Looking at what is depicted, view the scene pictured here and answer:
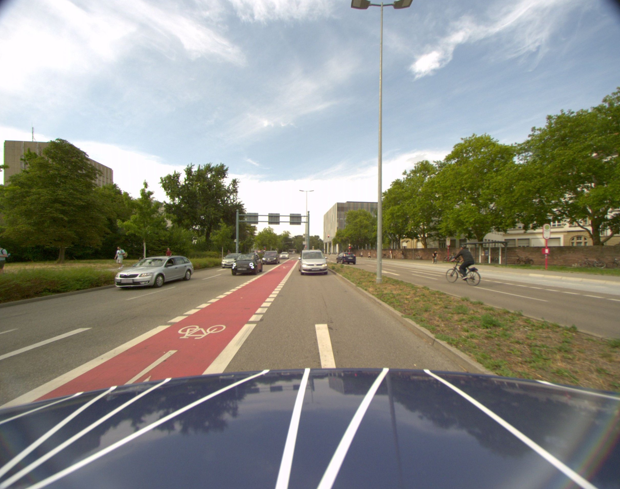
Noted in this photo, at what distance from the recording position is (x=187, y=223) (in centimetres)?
4709

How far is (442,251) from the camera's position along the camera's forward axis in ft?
130

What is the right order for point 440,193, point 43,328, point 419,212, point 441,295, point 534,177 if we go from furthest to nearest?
point 419,212 → point 440,193 → point 534,177 → point 441,295 → point 43,328

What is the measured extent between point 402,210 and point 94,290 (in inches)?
1554

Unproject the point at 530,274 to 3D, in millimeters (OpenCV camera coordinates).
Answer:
(15699, 2176, 16545)

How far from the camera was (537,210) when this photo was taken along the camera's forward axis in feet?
90.0

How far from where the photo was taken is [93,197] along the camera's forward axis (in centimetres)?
2095

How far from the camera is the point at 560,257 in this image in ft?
85.0

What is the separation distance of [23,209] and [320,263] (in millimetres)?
23605

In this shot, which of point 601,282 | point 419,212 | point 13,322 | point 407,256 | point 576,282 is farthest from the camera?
point 407,256

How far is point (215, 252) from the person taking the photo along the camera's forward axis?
41.3 m

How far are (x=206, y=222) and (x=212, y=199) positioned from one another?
18.7 ft

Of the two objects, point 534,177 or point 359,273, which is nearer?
point 359,273

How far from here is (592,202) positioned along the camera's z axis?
1954 cm

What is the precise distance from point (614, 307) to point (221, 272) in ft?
67.5

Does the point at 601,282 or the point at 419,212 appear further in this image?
the point at 419,212

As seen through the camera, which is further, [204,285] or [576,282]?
[576,282]

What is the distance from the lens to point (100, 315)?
20.9ft

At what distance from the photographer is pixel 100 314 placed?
6.50 m

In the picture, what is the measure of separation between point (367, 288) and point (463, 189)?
31.7m

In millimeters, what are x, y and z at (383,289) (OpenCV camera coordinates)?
(3050, 1848, 9546)

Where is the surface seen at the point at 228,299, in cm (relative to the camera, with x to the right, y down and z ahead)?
(-297, 201, 835)

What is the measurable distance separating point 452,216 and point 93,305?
33880mm
